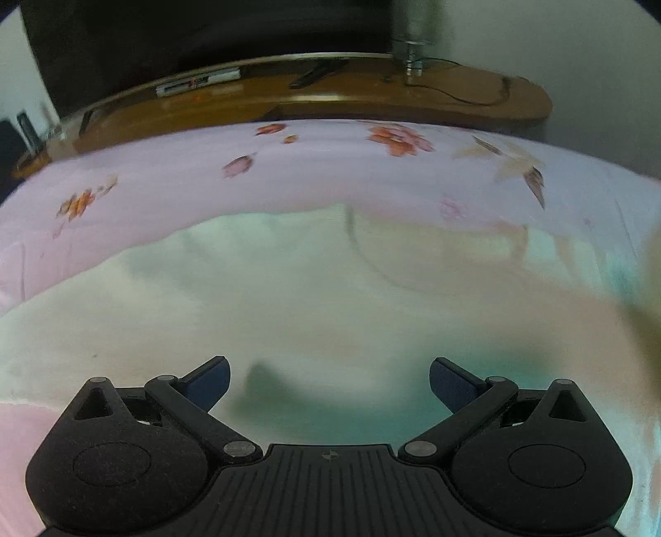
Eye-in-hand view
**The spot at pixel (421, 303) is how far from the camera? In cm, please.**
18.4

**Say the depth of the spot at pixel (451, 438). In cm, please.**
6.4

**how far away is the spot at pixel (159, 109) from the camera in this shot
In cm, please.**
65.5

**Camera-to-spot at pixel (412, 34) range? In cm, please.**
59.7

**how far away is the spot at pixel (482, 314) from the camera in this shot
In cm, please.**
17.7

